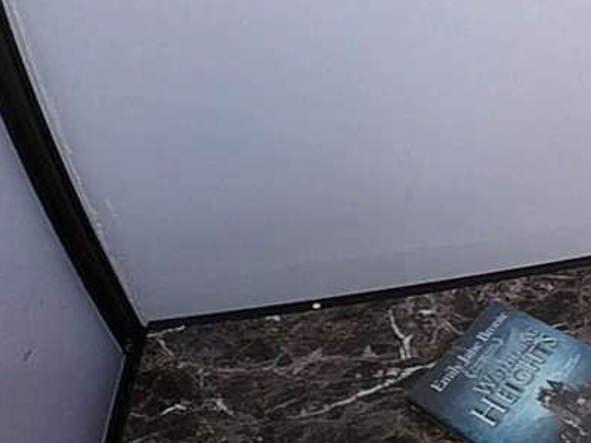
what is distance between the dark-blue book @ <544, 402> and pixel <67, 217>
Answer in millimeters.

Around 498 mm

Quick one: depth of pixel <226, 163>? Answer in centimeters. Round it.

Around 50 cm

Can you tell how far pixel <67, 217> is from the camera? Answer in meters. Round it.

Around 0.50 m

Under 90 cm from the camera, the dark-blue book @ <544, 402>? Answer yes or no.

Yes

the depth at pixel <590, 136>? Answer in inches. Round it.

Around 19 in

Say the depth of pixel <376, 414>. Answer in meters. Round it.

Around 0.43 m

